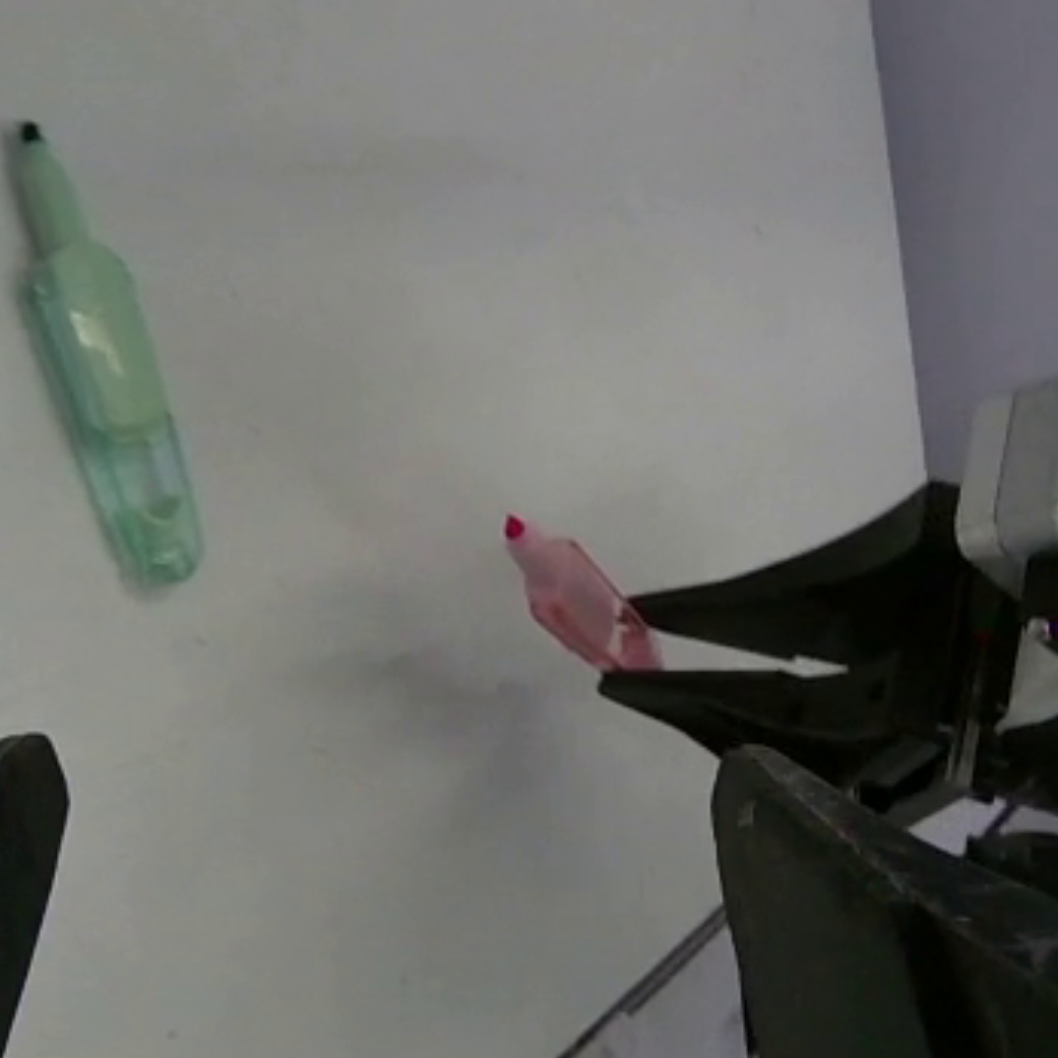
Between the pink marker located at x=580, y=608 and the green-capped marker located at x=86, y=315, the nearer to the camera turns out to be the green-capped marker.
